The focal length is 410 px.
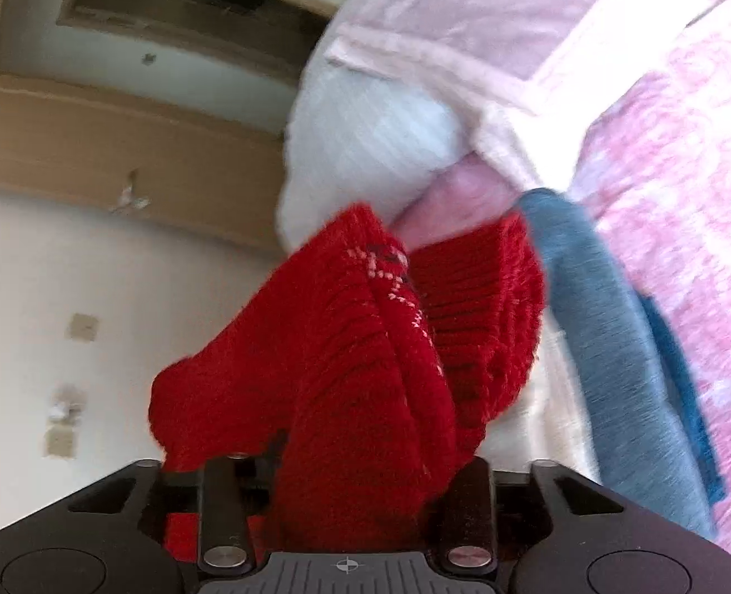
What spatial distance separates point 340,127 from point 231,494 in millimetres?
586

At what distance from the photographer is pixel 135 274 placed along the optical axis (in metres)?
1.317

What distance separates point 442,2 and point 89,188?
4.702 ft

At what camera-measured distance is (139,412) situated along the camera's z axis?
3.599 feet

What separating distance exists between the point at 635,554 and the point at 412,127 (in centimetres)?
49.1

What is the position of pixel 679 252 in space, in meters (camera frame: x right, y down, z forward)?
(0.281, -0.050, 0.301)

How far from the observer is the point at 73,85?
1494 mm

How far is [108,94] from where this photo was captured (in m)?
1.577

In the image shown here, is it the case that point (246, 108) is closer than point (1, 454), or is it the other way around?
point (1, 454)

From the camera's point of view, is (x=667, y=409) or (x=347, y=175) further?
(x=347, y=175)

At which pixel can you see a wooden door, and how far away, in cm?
(98, 141), 141.8 cm

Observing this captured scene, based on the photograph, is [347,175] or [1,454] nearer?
[347,175]

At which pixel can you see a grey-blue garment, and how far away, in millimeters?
(620, 364), 182 millimeters

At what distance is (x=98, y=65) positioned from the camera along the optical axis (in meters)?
2.243

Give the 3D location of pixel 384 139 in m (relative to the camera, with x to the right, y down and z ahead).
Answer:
(0.026, -0.198, 0.506)

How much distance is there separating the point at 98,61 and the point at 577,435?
335.5 centimetres

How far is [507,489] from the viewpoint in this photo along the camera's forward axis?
0.271 feet

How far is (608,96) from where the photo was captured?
1.089ft

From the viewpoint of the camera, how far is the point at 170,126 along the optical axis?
1.671 m
